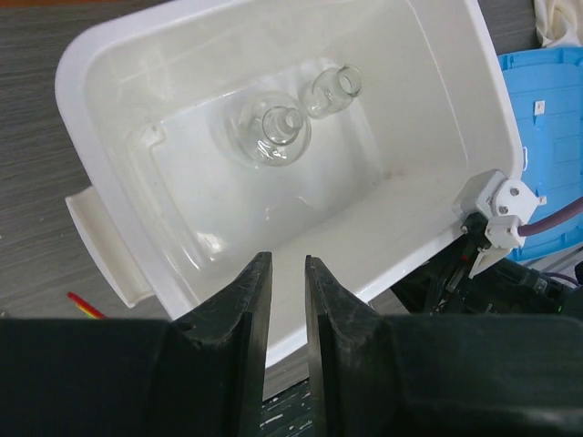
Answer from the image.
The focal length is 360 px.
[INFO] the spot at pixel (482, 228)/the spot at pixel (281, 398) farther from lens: The spot at pixel (281, 398).
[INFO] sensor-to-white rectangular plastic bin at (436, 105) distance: 372mm.
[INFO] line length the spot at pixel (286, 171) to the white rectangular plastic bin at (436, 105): 181mm.
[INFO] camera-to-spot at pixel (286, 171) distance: 433mm.
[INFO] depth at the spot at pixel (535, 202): 255mm.
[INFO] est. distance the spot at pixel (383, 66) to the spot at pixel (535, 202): 223mm.
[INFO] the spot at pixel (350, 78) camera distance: 414mm.
